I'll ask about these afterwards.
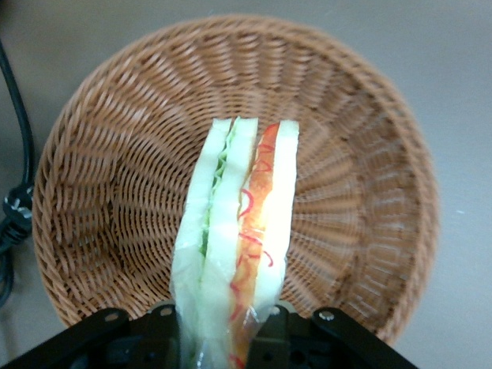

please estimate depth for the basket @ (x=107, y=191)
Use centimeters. 25.9
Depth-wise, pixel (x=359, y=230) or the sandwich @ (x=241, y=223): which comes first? sandwich @ (x=241, y=223)
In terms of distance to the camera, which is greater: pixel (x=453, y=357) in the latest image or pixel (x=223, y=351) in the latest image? pixel (x=453, y=357) in the latest image
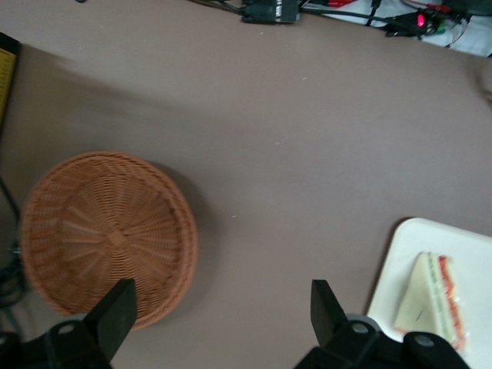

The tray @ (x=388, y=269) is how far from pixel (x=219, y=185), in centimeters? 31.4
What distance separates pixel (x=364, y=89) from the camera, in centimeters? 48.0
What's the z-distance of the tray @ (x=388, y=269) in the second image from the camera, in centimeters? 49.2
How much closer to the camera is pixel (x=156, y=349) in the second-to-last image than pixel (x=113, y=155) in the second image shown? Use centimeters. 36.8
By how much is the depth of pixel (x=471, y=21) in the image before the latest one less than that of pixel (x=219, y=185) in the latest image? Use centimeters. 23.8
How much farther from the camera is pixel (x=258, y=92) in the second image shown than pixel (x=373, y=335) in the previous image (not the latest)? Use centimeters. 39.2
